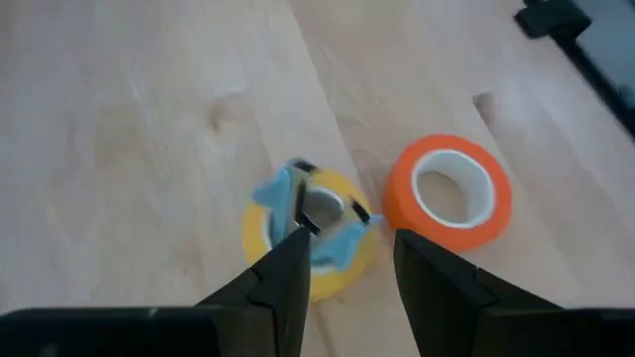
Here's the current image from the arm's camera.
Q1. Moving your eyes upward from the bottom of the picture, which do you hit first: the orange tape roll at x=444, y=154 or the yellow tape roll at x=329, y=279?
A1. the yellow tape roll

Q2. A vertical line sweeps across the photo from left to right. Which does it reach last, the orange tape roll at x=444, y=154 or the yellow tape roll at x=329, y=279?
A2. the orange tape roll

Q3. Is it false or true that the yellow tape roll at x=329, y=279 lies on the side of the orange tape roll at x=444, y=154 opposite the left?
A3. false

